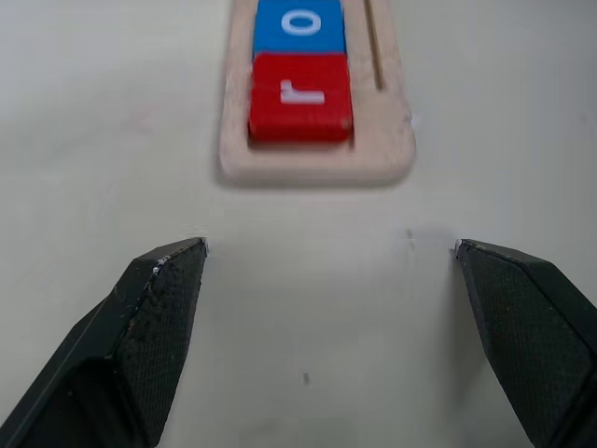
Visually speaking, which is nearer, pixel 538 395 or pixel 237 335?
pixel 538 395

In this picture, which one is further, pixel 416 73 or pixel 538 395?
pixel 416 73

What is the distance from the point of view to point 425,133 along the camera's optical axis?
11.3 cm

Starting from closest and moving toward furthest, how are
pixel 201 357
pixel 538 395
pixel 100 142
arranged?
pixel 538 395 → pixel 201 357 → pixel 100 142

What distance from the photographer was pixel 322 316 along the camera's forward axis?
97 mm

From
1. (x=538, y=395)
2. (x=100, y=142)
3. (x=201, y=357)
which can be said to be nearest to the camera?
(x=538, y=395)

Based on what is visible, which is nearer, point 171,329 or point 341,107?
point 171,329

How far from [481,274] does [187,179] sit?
0.279 feet

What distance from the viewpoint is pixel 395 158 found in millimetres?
106

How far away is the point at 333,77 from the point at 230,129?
0.115ft

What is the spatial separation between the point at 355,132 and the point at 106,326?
81mm

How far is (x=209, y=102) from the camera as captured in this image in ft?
0.400

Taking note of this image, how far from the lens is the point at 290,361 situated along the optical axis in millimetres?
93

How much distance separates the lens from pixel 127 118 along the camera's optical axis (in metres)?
0.120

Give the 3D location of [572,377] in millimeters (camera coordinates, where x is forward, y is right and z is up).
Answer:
(60, 45, -25)

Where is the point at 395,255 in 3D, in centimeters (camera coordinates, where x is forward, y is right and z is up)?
(10.4, 2.7, -0.8)

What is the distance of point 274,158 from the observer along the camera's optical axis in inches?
4.16

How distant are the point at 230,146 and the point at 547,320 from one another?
86 mm

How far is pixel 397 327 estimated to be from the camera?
97 mm

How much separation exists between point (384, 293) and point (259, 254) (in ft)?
0.118

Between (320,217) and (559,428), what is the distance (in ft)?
0.230

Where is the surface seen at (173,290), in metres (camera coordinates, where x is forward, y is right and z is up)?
(0.079, -0.027, -0.013)

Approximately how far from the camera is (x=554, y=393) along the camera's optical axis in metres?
0.064
